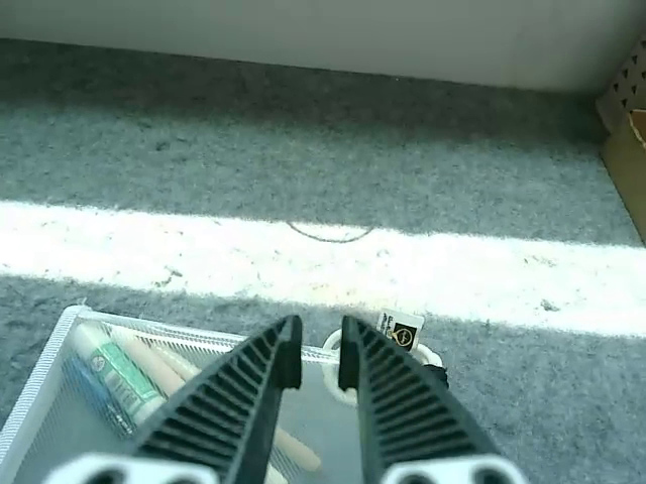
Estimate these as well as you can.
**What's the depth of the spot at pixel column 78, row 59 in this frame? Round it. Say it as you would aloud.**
eighteen inches

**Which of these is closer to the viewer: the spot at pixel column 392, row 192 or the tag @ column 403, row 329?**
the tag @ column 403, row 329

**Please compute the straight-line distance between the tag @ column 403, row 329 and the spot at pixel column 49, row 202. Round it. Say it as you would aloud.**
eleven inches

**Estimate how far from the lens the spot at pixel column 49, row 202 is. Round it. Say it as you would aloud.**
fourteen inches

